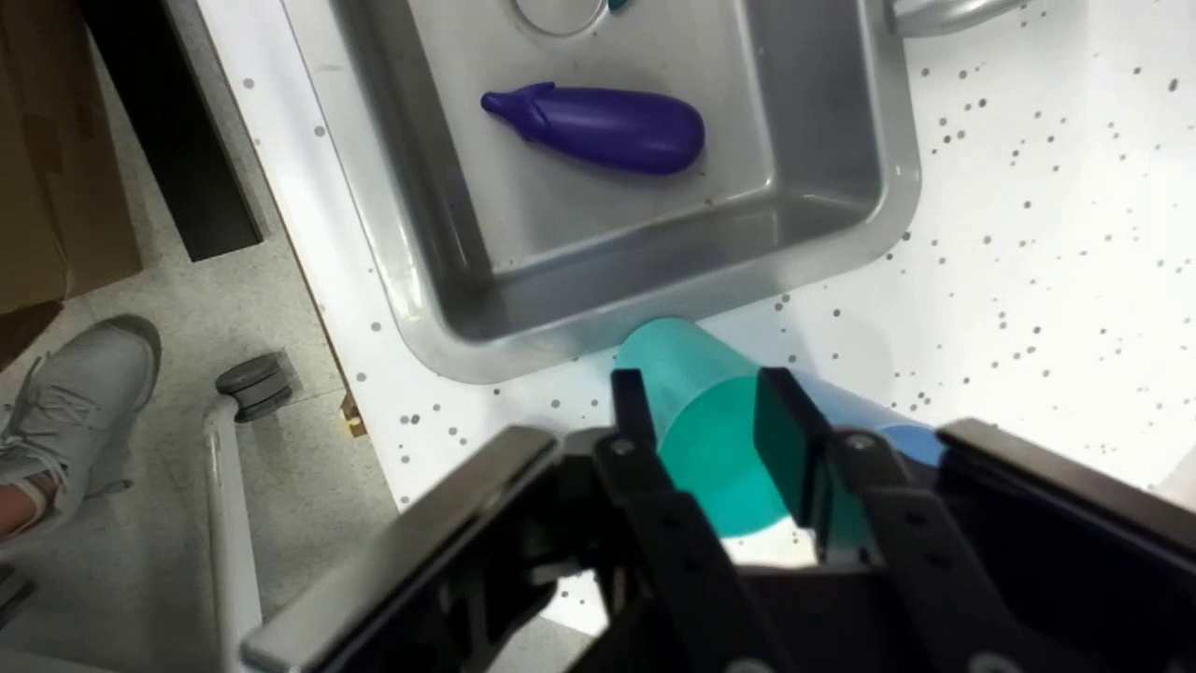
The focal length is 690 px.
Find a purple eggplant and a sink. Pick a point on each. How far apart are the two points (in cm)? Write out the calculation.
Purple eggplant: at (607, 131), depth ≈ 25.2 cm
Sink: at (579, 346), depth ≈ 22.2 cm
Offset in the image plane ≈ 7.9 cm
Depth offset = 25.2 - 22.2 = 3.0 cm
Straight-line distance = √(offset in the image plane² + depth offset²) = √(7.9² + 3.0²) = 8.5 cm
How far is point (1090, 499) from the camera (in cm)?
9.7
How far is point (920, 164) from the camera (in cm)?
23.6
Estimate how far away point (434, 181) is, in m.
0.26
